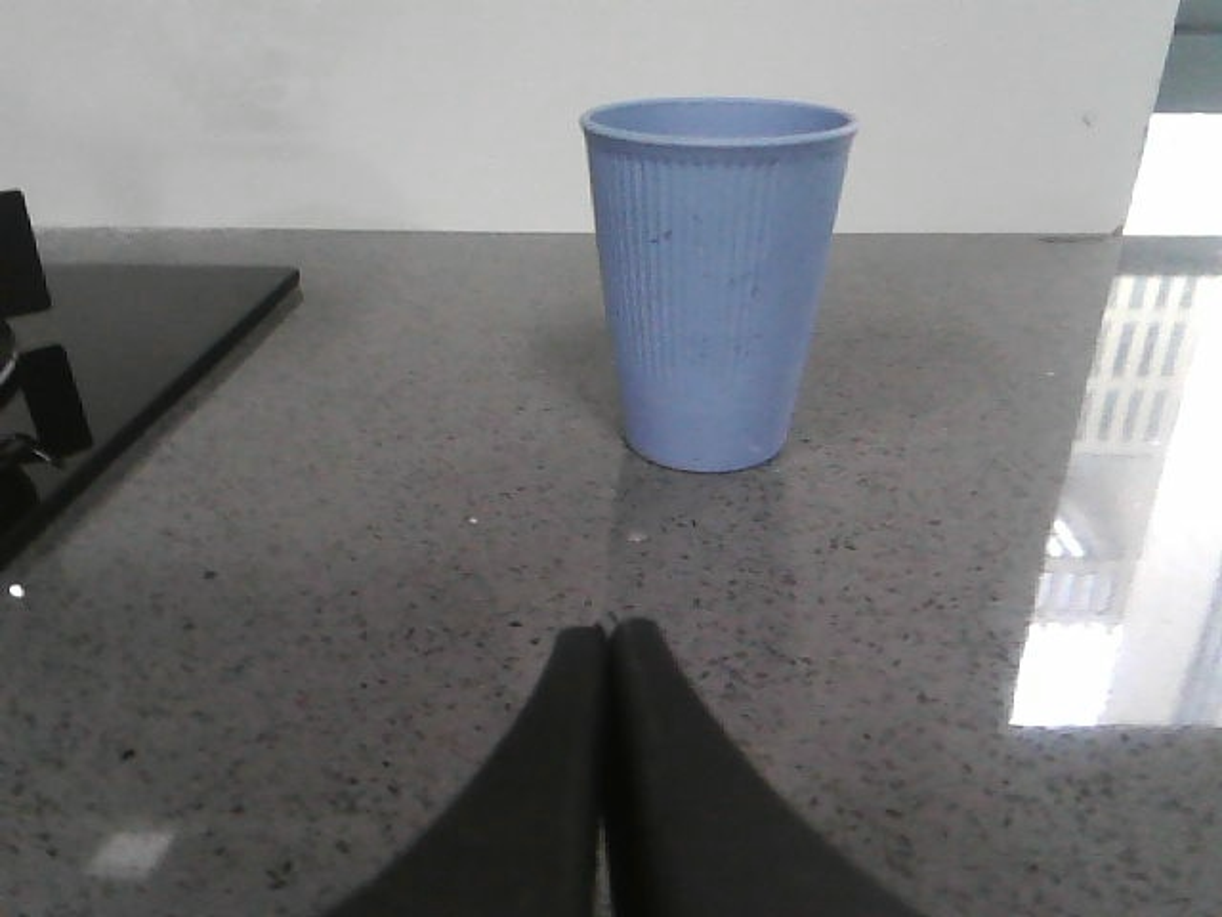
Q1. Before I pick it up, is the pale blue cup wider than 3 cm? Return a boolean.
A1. true

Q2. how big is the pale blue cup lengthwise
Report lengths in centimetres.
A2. 12.5

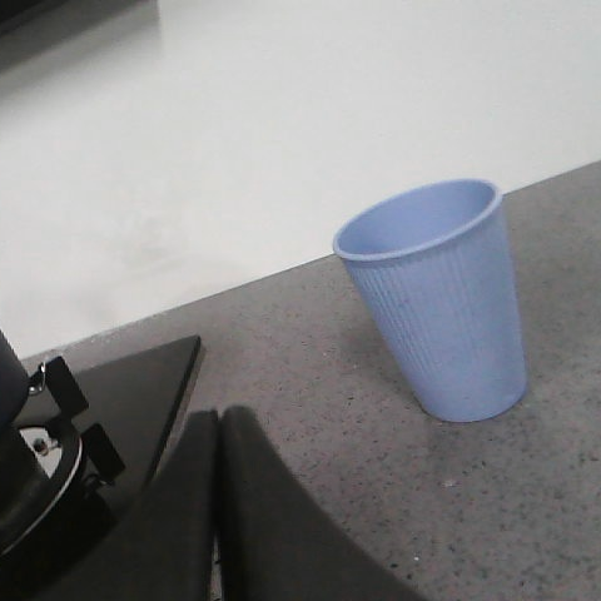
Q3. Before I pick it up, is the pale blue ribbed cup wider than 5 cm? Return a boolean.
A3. true

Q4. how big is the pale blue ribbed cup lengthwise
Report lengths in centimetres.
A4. 12.4

